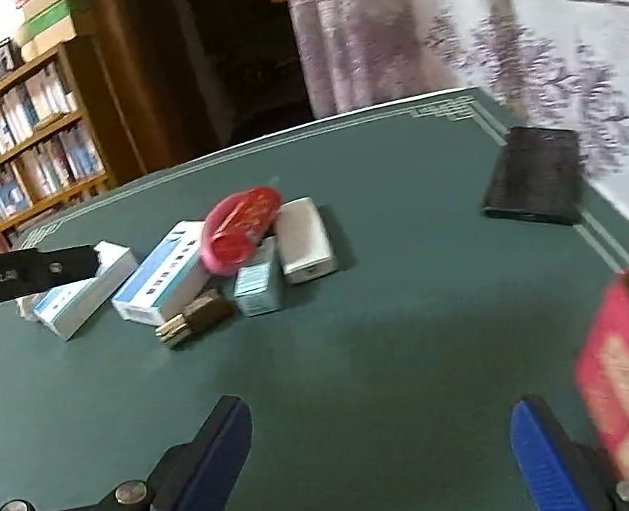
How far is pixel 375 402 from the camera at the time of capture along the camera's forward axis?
22.9cm

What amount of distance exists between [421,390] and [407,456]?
0.041 metres

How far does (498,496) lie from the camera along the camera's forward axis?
16.2 centimetres

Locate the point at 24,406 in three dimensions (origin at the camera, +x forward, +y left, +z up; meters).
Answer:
(0.316, 0.264, -0.124)

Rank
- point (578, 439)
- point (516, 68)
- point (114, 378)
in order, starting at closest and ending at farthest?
point (578, 439), point (114, 378), point (516, 68)

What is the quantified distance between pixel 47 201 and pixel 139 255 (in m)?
1.407

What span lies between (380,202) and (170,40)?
2276 millimetres

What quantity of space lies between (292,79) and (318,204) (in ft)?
9.931

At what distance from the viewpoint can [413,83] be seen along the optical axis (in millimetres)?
753

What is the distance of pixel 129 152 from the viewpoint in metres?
1.599

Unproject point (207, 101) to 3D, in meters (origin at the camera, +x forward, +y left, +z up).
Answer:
(2.804, 0.737, 1.032)

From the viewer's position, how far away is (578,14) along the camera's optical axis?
10.13 inches

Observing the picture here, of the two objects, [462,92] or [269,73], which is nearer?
[462,92]

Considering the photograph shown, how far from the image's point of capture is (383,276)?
12.30 inches

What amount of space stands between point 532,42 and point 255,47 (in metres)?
2.989

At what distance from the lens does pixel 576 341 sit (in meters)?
0.214

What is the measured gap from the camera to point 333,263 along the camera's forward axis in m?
0.328

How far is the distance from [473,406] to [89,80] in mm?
1625

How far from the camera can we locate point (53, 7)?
1.158 metres

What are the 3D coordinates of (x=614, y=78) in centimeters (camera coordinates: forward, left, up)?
(25.2, -21.2, 13.7)

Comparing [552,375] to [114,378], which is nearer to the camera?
[552,375]

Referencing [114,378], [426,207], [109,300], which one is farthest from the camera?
[109,300]

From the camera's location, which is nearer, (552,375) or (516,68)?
(552,375)
